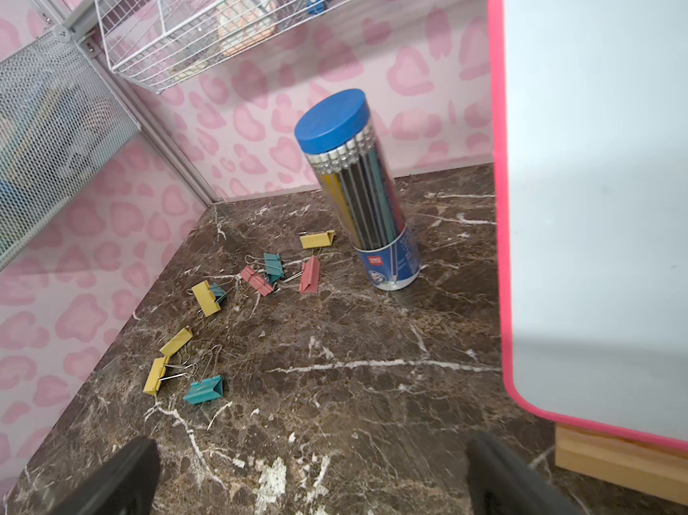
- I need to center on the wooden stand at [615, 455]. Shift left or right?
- For the wooden stand at [615, 455], it's right.
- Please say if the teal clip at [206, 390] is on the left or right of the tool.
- That's left.
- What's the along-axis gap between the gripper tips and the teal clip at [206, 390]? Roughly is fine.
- About 25 centimetres.
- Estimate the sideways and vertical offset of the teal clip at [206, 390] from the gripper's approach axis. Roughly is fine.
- It's 13 centimetres left and 23 centimetres down in the gripper's frame.
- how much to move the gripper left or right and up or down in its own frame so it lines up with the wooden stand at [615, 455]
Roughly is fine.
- Go 17 centimetres right and 8 centimetres down.
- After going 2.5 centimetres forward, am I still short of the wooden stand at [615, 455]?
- Yep.
